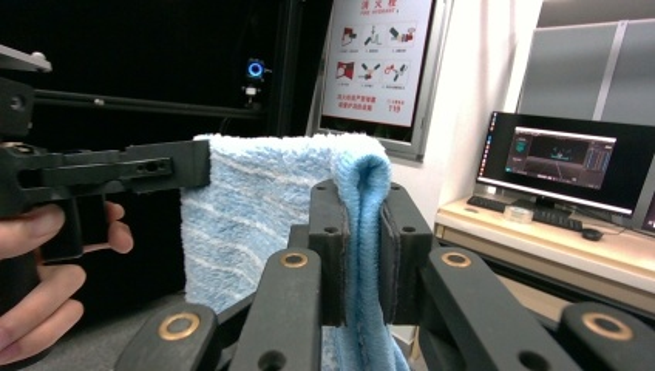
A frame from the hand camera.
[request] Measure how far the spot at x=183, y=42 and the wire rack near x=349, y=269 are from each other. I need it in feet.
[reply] No wire rack in view, so I can't say.
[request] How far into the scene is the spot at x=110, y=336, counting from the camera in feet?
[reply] 4.4 feet.
